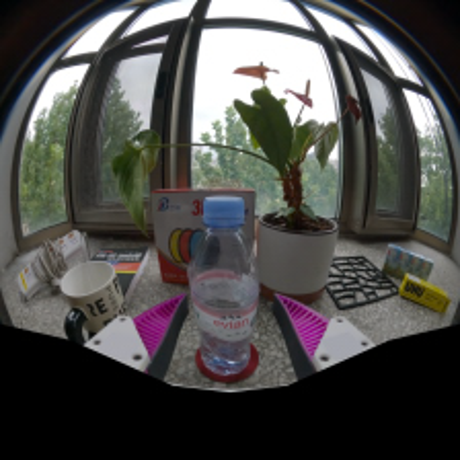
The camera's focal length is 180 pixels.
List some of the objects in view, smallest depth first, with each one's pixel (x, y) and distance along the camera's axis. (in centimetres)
white power strip: [120, 341], 6.7 cm
white power strip: [341, 339], 6.9 cm
clear plastic water bottle: [222, 274], 13.3 cm
red round coaster: [253, 356], 20.4 cm
potted plant: [294, 245], 27.8 cm
red and white box: [179, 220], 34.5 cm
black trivet: [354, 282], 36.0 cm
black book: [128, 263], 41.9 cm

